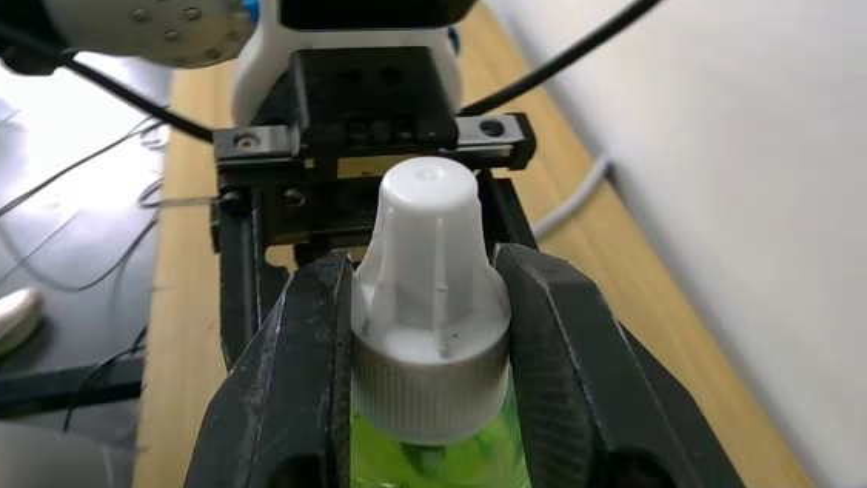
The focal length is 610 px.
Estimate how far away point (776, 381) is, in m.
0.281
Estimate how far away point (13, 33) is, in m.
0.194
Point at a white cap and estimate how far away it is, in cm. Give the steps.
Position in the image: (430, 317)
Edges: (430, 157), (430, 444)
Size in the image = 444 - 157 = 287 px
Physical size: about 4.4 cm
Distance from the camera = focal length * physical size / size in the image = 610 * 4.4 / 287 = 9.4 cm
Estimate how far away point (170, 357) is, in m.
0.338
